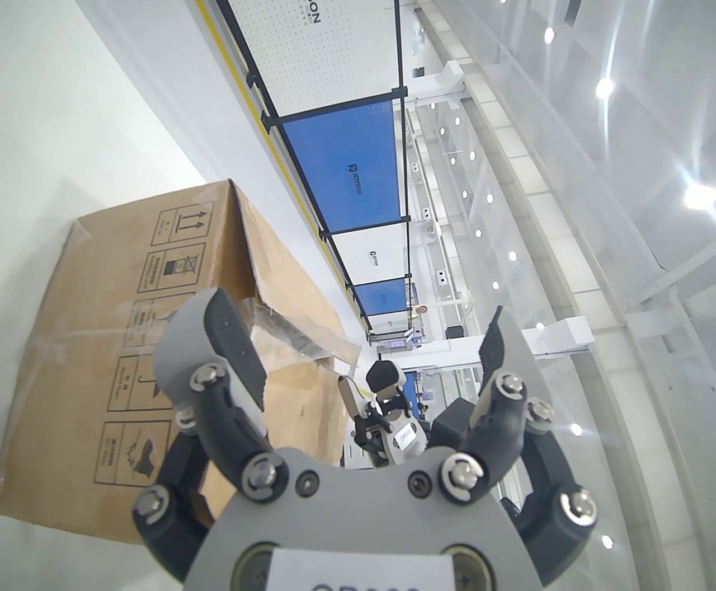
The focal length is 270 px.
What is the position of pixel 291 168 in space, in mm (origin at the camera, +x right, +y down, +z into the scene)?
(-734, -1283, 2648)

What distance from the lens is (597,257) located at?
4.501 m

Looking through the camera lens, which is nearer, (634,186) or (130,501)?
(130,501)

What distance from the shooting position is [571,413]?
189.60 inches

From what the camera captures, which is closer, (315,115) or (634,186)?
(315,115)

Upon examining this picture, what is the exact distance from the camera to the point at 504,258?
240.74 inches

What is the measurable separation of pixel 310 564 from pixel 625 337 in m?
6.083

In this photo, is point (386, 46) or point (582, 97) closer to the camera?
point (386, 46)

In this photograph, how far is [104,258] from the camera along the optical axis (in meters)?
0.195

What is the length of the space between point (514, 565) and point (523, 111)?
24.350ft

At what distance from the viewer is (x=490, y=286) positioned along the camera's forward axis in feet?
22.298

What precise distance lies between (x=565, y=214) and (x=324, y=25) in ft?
17.327

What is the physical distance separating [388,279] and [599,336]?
3647mm

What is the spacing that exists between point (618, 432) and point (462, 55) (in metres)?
8.753

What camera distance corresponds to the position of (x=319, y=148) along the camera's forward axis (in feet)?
8.006

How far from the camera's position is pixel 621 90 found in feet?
11.357

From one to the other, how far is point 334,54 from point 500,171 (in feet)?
18.144

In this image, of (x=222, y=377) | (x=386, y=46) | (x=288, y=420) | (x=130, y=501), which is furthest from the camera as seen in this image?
(x=386, y=46)

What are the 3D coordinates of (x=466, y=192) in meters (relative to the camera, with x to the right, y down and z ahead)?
(2.790, -2.814, 7.236)

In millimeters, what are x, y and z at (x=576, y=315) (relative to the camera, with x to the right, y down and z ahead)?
(3760, 357, 4618)

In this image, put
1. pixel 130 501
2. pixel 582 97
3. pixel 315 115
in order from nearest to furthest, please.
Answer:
1. pixel 130 501
2. pixel 315 115
3. pixel 582 97

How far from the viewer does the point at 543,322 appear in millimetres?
5305

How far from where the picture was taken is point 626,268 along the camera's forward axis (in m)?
4.059
